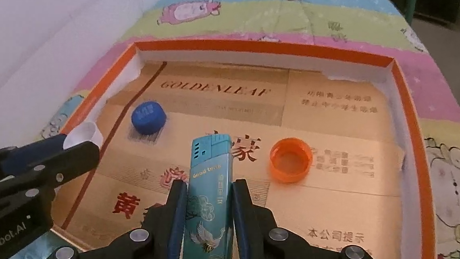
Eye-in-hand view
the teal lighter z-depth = 11.3 cm.
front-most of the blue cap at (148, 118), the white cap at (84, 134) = The white cap.
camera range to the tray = 14.5 cm.
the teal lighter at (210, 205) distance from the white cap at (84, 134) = 11.3 cm.
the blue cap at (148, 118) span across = 2.9 cm.
